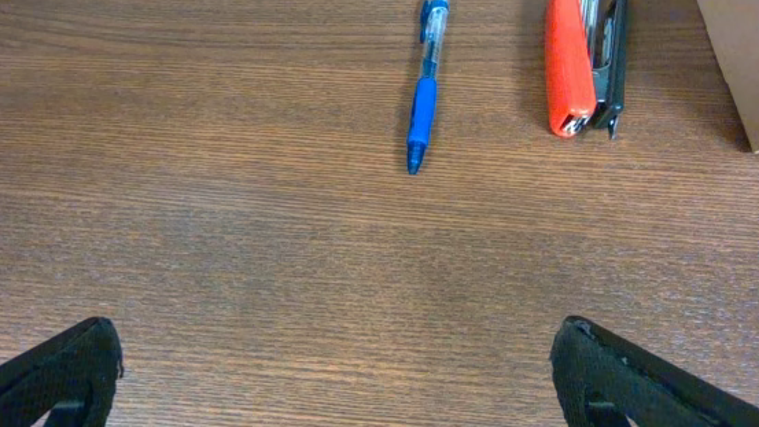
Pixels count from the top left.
### Can you tell me the distance from the gripper's fingers to the orange stapler at 585,63?
204 mm.

### How much do the fingers need to go left or right to get in line with the blue pen at 437,6?
58 mm to the right.

### How far is the blue pen at 437,6 in front of your fingers, counting only the direction they point?
216 mm.

